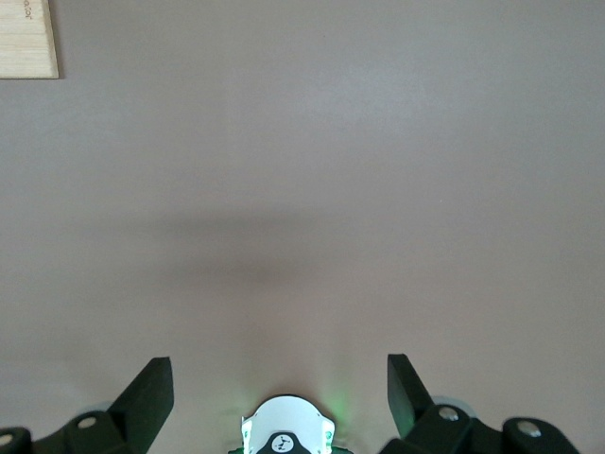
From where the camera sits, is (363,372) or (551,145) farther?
(363,372)

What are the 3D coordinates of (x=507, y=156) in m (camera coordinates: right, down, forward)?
(0.344, -0.122, 0.618)

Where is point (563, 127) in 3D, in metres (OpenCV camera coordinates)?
(0.433, -0.169, 0.605)

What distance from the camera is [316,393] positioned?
2.403 ft

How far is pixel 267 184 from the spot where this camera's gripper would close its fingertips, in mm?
499

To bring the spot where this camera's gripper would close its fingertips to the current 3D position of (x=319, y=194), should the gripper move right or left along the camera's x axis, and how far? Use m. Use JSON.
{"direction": "right", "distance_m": 0.036}

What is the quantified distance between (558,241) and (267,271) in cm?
52.5

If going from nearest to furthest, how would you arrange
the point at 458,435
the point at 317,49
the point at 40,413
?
the point at 458,435 → the point at 317,49 → the point at 40,413

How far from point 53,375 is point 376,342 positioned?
0.657 m

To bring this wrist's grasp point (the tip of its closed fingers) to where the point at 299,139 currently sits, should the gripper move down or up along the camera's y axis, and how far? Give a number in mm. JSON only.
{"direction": "up", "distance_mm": 211}

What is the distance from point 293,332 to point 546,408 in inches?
20.85

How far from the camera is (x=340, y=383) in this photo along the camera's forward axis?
0.725 m

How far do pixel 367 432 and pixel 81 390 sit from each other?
59.5 cm

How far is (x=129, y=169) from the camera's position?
2.106 ft

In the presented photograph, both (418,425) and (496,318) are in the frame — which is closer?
(418,425)

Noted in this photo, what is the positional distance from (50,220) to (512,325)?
883 mm

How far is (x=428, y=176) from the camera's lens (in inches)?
24.80

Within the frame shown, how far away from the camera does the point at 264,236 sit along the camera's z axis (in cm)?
66.2

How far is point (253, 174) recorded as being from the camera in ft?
2.092

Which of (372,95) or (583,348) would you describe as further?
(583,348)

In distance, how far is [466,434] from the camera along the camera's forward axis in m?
0.097

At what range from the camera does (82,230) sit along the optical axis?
0.669m

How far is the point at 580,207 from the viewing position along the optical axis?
0.633m

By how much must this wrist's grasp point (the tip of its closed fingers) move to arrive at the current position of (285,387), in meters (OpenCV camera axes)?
(-0.029, 0.259, 0.567)

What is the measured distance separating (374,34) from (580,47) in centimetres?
32.8

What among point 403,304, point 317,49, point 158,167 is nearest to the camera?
point 317,49

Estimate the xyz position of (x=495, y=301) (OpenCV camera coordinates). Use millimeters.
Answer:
(355, 135, 676)
